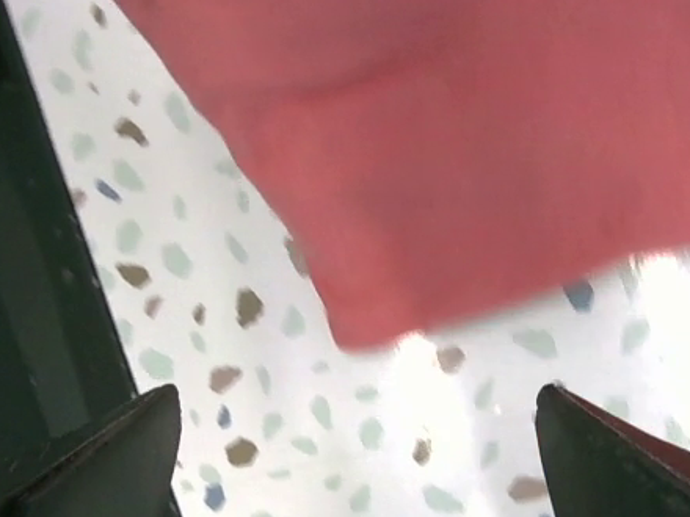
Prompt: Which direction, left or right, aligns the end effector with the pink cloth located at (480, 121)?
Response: The answer is right.

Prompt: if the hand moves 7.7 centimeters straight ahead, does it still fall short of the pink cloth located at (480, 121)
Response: yes

